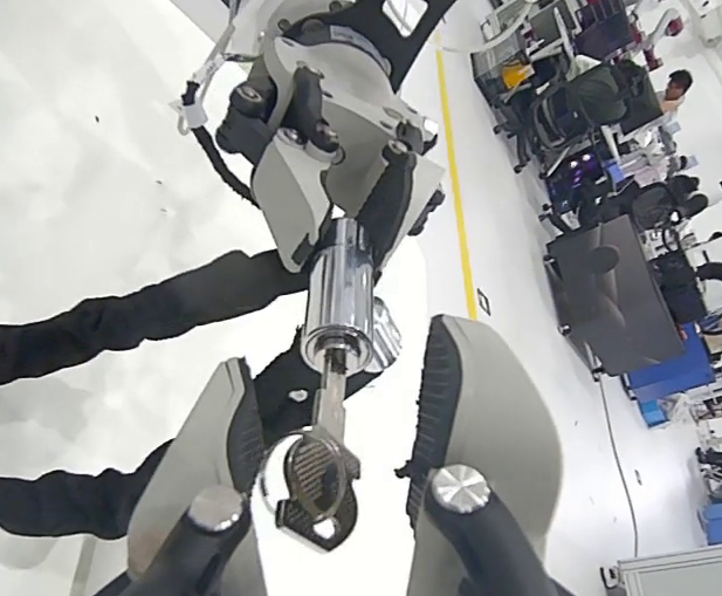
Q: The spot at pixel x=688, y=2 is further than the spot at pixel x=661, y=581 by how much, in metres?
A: 3.617 m.
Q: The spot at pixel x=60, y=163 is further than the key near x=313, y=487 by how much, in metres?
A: 0.248 m.
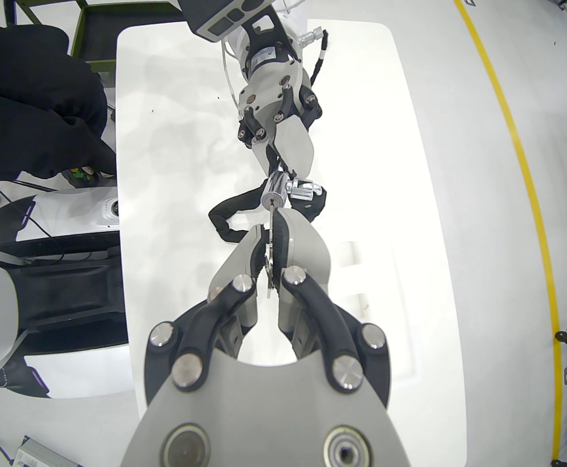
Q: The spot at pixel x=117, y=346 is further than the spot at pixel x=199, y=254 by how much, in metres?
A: 0.178 m.
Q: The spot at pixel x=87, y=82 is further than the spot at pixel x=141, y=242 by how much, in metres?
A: 0.147 m.
